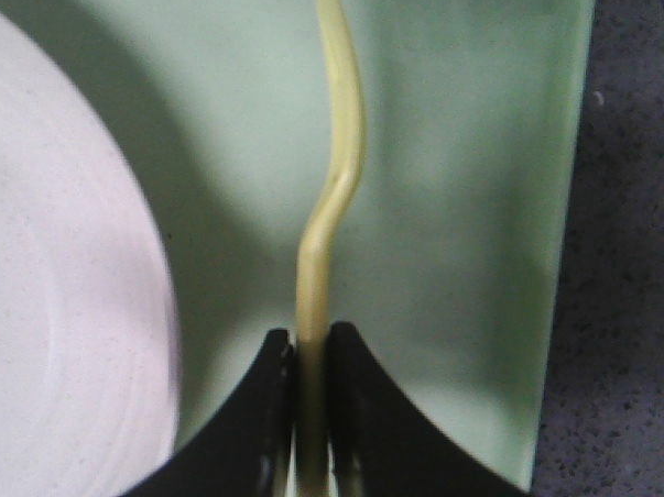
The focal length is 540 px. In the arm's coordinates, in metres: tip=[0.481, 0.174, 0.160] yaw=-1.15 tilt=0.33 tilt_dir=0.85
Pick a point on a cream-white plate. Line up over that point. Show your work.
Cream-white plate: at (71, 365)
Going straight down, the gripper lands at: (322, 369)
Error right in the image ≈ -0.073 m
Error up in the image ≈ -0.009 m
Image right, in the arm's axes = (cos(yaw), sin(yaw)) = (cos(-1.15), sin(-1.15)) = (0.408, -0.913)
Image up, in the arm's axes = (-sin(yaw), cos(yaw)) = (0.913, 0.408)
Move = error right × image right + error up × image up = -0.073 × (0.408, -0.913) + (-0.009) × (0.913, 0.408) = (-0.038, 0.063) m
New position = tip + move = (0.481, 0.174) + (-0.038, 0.063) = (0.443, 0.237) m
Distance to move = √((-0.038)² + 0.063²) = 0.074 m
Already lined up (within 0.02 m)? 0.074 ≥ 0.02, so no
